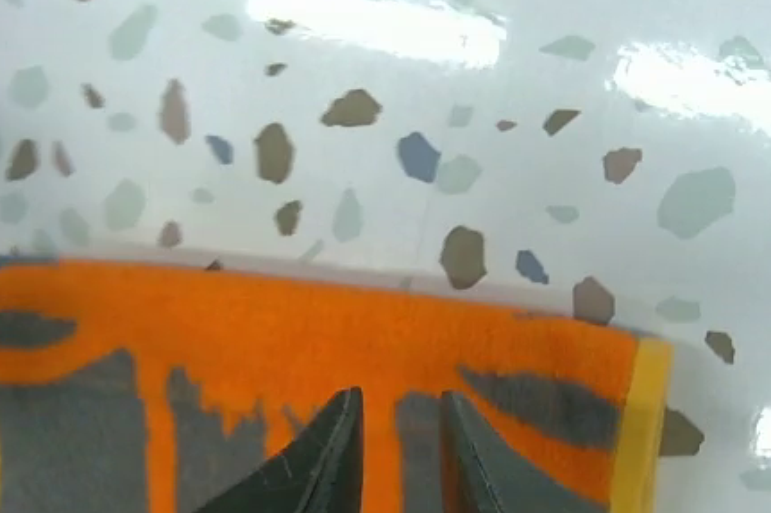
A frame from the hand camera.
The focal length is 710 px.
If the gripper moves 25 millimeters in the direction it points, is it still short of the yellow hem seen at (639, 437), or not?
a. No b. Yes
a
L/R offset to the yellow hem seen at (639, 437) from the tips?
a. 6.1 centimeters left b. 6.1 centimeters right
b
